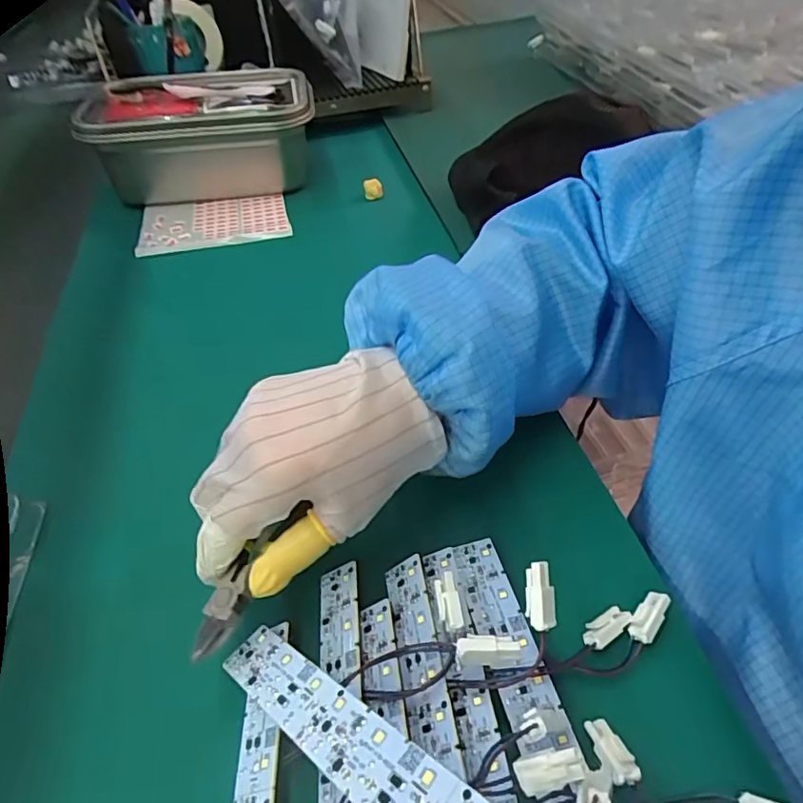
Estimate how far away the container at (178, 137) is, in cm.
60.0
